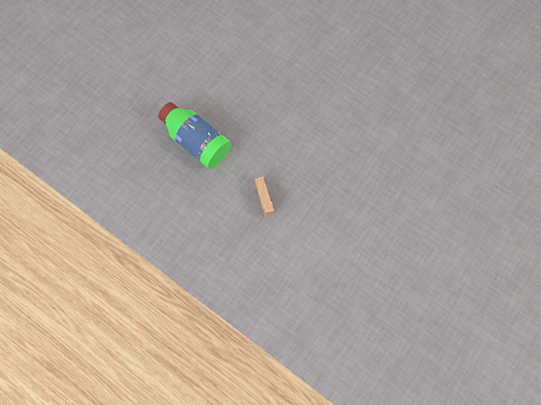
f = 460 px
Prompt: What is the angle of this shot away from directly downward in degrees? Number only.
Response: 15

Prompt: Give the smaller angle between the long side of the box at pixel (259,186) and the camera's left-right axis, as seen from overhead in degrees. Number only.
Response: 73

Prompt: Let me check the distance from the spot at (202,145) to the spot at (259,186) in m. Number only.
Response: 0.096

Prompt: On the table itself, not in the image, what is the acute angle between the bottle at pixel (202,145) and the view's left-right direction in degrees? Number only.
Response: 41

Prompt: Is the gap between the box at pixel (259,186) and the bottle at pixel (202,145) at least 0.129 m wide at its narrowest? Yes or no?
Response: No

